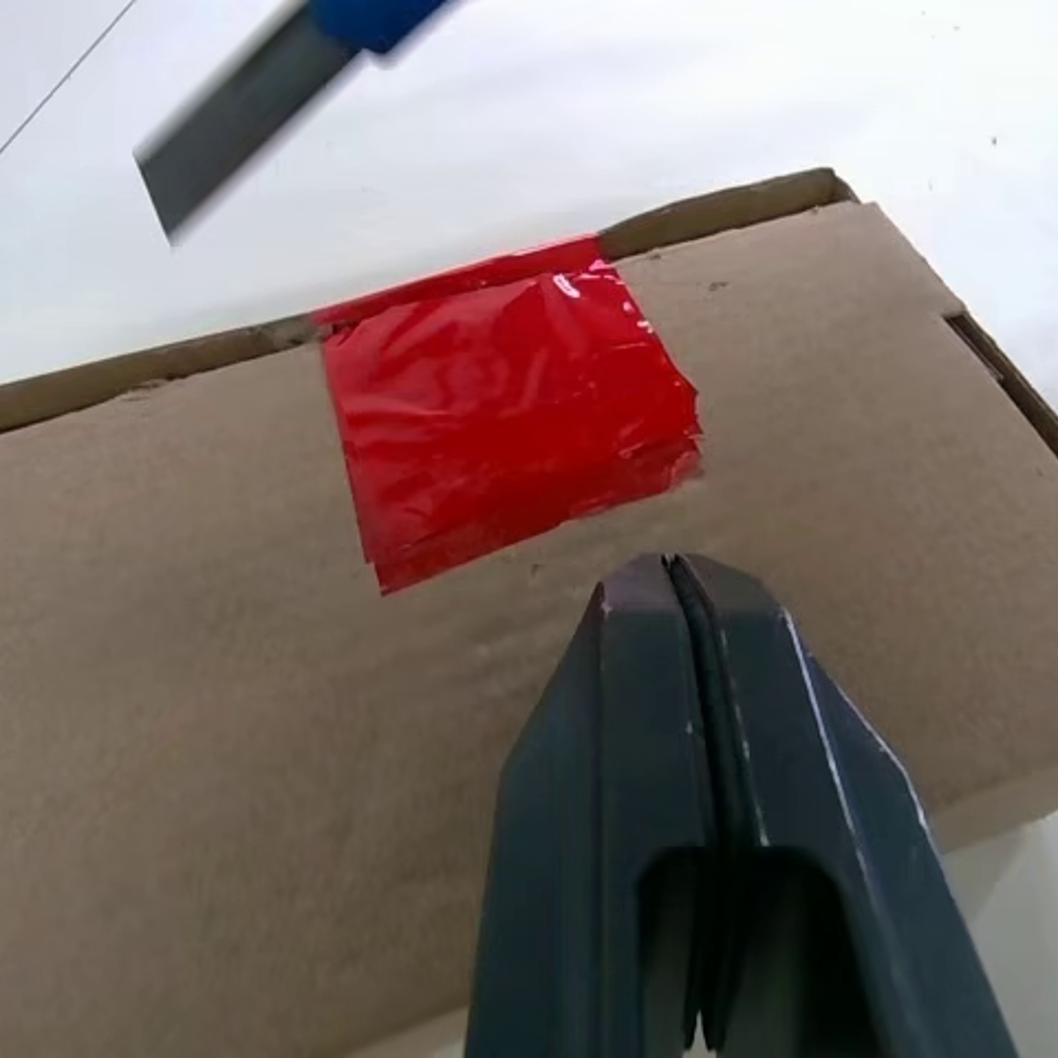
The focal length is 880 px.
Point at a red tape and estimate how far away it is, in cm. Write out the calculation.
Pixel: (512, 402)
Edges: (345, 455), (663, 349)
Size in pixels = sqrt((663 - 345)^2 + (455 - 349)^2) = 335 px
Actual size: about 4.7 cm
Depth = focal length * actual size / size in pixels = 880 * 4.7 / 335 = 12.3 cm
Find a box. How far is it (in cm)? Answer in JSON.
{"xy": [203, 759], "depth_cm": 9.5}
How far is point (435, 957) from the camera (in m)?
0.083
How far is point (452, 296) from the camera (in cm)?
13.4
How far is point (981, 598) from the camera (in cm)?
10.1
